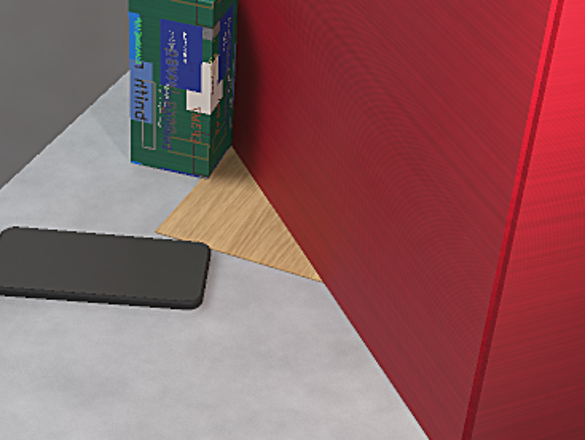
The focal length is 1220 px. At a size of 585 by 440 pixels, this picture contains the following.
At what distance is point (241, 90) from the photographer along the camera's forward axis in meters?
1.019

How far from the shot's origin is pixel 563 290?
69.8cm

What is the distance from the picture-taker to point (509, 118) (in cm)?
63.2

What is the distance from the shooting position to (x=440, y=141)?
70.7cm

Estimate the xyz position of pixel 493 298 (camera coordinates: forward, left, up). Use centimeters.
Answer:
(68.5, -11.4, -4.5)

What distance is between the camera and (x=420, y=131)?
0.730 m

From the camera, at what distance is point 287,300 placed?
904 mm

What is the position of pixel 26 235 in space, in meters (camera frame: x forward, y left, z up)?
(0.935, 0.196, -0.012)

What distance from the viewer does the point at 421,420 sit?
80.0cm

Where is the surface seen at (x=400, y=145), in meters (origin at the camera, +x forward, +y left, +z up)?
(0.758, -0.067, 0.046)

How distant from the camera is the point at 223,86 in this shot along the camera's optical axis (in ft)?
3.310

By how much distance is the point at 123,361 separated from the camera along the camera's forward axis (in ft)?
2.761
